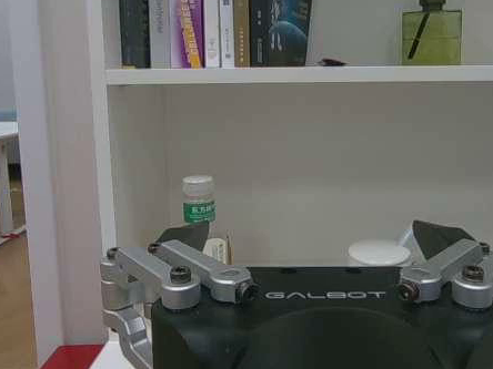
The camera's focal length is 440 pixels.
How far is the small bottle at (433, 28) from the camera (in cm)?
66.4
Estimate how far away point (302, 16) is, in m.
0.697
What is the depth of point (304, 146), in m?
0.771
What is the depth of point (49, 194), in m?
0.784
